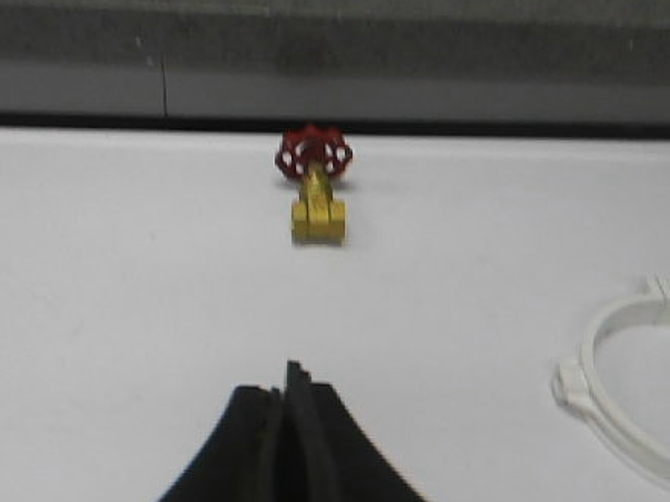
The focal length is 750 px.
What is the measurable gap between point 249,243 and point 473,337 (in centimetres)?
15.1

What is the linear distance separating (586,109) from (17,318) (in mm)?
434

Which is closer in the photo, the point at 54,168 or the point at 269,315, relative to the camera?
the point at 269,315

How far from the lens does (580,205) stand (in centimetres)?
53.8

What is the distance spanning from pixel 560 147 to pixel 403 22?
16.6 cm

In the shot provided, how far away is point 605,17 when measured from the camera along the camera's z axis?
52.9 cm

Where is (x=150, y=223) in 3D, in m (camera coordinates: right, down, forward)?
(-0.121, -0.018, 0.485)

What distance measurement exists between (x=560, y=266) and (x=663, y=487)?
0.156m

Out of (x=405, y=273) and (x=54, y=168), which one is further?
(x=54, y=168)

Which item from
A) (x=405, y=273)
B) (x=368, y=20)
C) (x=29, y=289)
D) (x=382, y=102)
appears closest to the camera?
(x=29, y=289)

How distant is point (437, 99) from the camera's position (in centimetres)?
57.0

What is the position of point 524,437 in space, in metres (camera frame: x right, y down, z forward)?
(0.096, 0.095, 0.391)

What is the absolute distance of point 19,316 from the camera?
416 mm

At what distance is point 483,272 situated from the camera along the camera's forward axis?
0.481 meters

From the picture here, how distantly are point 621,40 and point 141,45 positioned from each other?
33.0 centimetres

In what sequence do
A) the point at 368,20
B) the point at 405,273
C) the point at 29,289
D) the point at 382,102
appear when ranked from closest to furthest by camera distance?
the point at 29,289 < the point at 405,273 < the point at 368,20 < the point at 382,102

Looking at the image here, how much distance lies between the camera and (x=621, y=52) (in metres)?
0.543

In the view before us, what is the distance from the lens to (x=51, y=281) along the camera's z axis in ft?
1.437

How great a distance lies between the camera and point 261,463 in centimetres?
9.5

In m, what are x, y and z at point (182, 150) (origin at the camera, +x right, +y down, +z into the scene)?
(-0.112, -0.074, 0.545)

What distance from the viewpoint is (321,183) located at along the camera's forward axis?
1.611ft

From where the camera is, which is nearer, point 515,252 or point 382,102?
point 515,252

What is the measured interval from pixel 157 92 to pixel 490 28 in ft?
0.781
